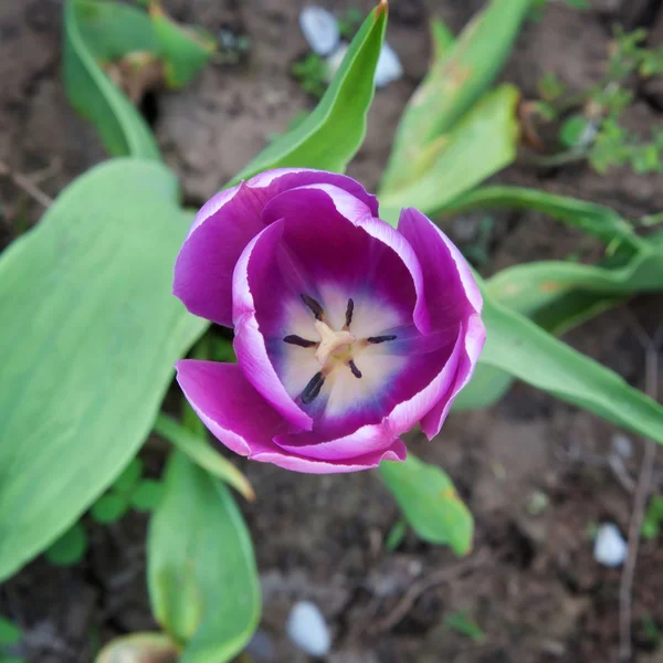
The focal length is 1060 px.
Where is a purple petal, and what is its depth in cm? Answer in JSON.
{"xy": [446, 303], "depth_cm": 20.2}
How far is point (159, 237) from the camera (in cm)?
24.2
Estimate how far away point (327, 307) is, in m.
0.236
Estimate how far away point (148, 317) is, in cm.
23.1
